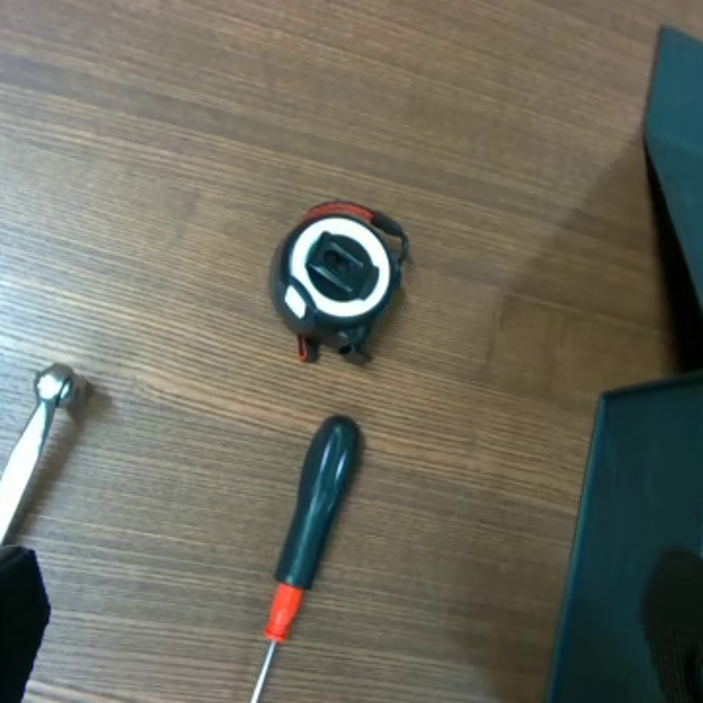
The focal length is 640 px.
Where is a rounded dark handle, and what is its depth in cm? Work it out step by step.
Position in the image: (332, 457)
Opposite edges: (284, 583), (347, 419)
Apparent size = √((347 − 284)² + (583 − 419)²) = 176 px
Actual size ≈ 7.5 cm
Distance = focal length × actual size ÷ apparent size = 640 × 7.5 ÷ 176 = 27.3 cm
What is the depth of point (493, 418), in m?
0.32
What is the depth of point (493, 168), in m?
0.35
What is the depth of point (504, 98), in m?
0.36
